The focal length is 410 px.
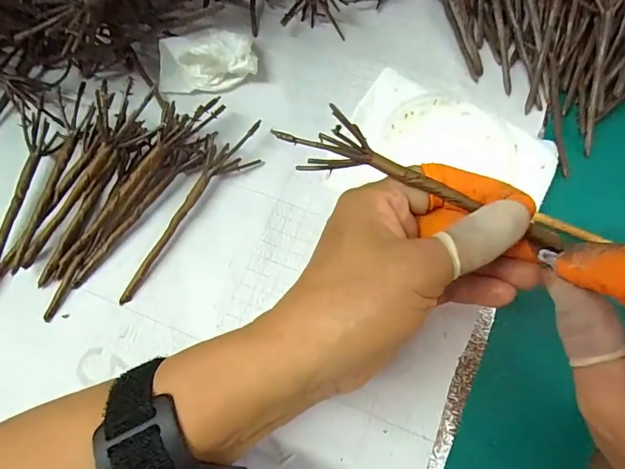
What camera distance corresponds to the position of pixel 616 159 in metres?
0.30

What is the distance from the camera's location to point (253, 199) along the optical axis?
0.27 m

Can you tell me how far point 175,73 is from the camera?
305 mm

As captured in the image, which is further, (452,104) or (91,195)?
(452,104)

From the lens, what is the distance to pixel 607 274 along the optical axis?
140mm

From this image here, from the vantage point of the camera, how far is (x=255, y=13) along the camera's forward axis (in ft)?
1.08

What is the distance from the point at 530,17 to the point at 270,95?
198mm

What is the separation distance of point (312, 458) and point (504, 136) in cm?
23.9

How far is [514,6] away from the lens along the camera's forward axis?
300 mm

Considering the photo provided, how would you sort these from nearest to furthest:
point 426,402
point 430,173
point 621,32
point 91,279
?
1. point 430,173
2. point 426,402
3. point 91,279
4. point 621,32

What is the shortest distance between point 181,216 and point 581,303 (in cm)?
21.7

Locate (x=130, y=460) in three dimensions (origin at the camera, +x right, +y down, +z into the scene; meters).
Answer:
(-0.069, 0.086, 0.154)

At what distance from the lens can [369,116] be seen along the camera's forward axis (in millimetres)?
288

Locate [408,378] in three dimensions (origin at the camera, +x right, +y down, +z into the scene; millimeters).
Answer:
(55, 82, 232)

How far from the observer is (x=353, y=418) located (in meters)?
0.23

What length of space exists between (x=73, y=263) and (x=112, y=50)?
0.16 meters

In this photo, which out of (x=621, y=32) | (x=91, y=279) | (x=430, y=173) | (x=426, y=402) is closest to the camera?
(x=430, y=173)

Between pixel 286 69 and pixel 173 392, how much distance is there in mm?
243

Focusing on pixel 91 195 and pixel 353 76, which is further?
pixel 353 76

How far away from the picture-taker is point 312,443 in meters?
0.22

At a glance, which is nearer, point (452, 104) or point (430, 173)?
point (430, 173)

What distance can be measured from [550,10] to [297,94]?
0.19 metres

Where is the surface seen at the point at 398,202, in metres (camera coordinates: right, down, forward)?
(0.038, -0.014, 0.179)
